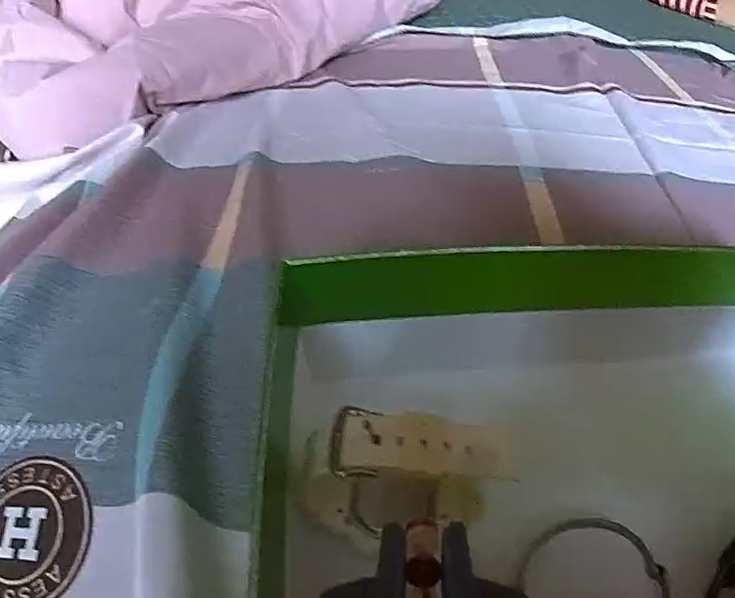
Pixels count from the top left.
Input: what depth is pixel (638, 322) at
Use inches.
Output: ~9 inches.
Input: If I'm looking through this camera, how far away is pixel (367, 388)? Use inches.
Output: ~10 inches.
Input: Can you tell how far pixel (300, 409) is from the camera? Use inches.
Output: ~9 inches.
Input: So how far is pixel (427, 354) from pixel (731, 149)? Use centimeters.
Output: ~37 centimeters.
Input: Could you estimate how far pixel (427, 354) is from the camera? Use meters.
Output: ~0.25 meters.
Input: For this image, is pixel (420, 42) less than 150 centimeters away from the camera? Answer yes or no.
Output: Yes.
